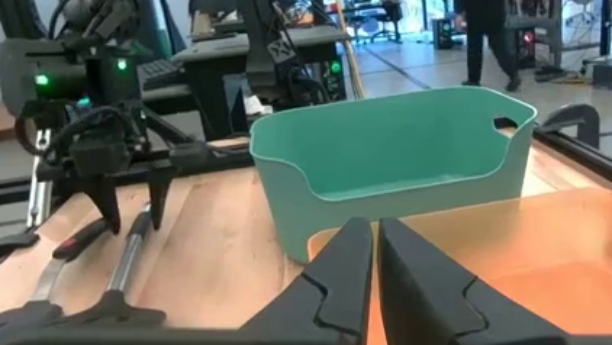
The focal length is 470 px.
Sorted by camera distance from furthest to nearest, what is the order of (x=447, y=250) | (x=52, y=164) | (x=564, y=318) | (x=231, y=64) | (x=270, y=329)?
(x=231, y=64) > (x=52, y=164) > (x=447, y=250) > (x=564, y=318) > (x=270, y=329)

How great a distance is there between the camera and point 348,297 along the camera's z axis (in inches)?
2.66

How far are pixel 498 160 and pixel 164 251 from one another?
1.252 feet

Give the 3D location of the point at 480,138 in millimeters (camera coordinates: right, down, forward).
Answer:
(204, -40, 534)

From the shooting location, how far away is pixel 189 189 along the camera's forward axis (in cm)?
71.2

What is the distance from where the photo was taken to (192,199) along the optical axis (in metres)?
0.67

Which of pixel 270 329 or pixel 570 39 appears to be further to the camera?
pixel 570 39

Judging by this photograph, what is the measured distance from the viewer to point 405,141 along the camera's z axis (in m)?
0.59

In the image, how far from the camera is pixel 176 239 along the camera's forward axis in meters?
0.56

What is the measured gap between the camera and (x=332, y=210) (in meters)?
0.41

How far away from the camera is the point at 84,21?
507mm

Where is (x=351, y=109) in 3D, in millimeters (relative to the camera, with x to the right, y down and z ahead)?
(57, -77, 571)

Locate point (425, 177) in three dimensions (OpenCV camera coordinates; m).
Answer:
(0.156, 0.006, 0.602)

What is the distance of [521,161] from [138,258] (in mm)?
407

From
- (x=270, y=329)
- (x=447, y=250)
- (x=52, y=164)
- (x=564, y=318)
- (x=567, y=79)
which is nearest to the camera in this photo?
(x=270, y=329)

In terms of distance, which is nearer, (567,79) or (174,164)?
(174,164)

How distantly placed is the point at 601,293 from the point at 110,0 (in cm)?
54.0

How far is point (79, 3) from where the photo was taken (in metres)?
0.51

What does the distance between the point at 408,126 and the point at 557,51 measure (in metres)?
4.25

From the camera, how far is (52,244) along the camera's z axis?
0.60 meters

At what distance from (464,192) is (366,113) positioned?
0.618 feet

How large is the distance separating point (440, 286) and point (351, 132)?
513 millimetres

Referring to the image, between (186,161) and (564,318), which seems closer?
(564,318)
